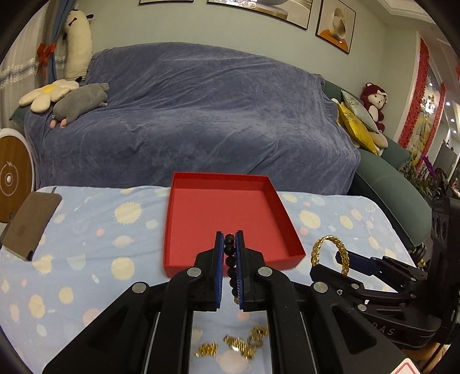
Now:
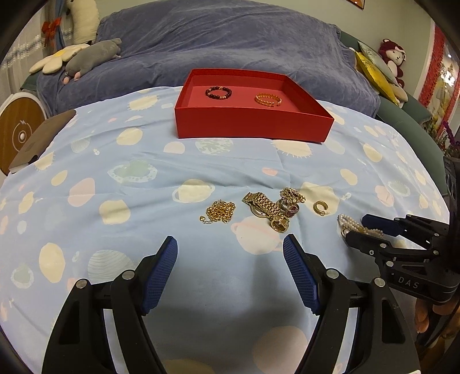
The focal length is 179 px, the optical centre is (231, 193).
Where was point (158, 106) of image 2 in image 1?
[143, 223]
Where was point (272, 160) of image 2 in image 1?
hidden
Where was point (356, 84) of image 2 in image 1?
[337, 143]
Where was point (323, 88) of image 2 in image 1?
[304, 155]
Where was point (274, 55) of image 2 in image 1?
[257, 117]
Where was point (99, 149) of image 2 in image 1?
[97, 275]
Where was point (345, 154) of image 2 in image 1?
hidden
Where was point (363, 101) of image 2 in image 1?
[343, 161]
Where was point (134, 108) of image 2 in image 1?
[119, 219]
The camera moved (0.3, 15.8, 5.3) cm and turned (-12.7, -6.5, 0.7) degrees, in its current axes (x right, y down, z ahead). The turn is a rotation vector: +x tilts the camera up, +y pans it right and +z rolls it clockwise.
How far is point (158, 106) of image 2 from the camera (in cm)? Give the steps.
Match in image 1: (143, 223)
Lens distortion: too large to triangulate
Estimated depth ≈ 30.1 cm
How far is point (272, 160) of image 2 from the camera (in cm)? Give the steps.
Match in image 1: hidden, so can't triangulate
Estimated depth ≈ 22.7 cm
